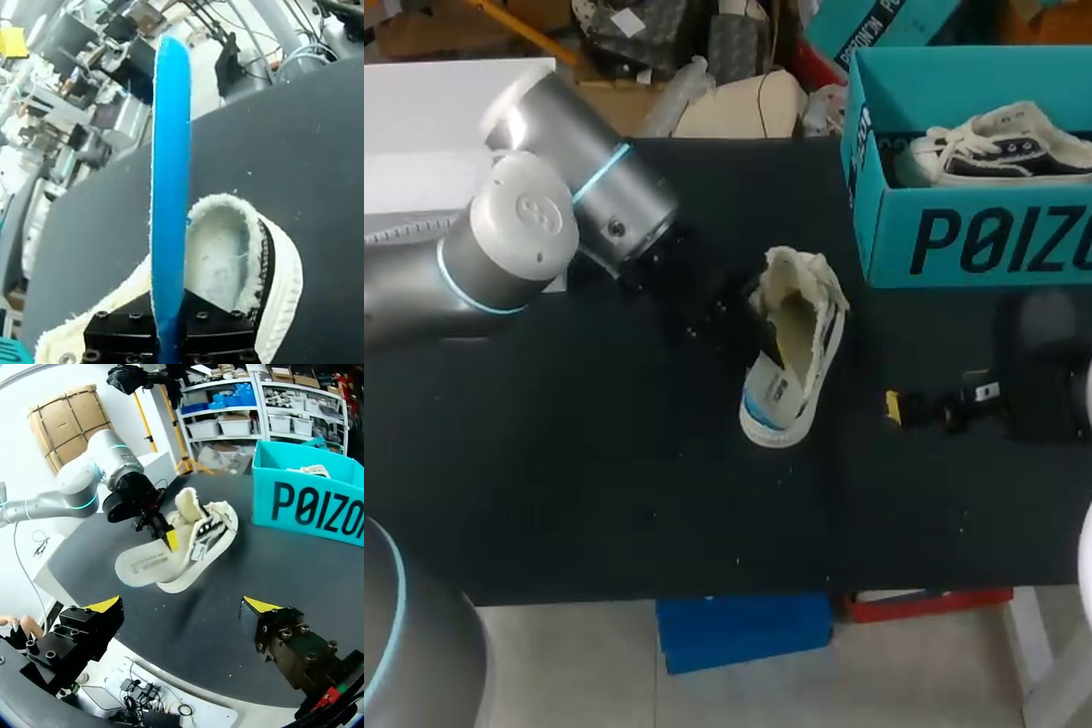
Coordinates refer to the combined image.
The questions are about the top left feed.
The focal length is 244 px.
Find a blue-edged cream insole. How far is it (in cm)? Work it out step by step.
Location: (167, 187)
Opposite edges: (152, 217), (186, 217)
Apparent size = 186 - 152 = 34 px
True size ≈ 1.0 cm
Depth = focal length × true size / apparent size = 244 × 1.0 / 34 = 7.2 cm
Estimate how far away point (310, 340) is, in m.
0.10
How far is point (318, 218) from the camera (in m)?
0.13
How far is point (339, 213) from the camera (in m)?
0.12
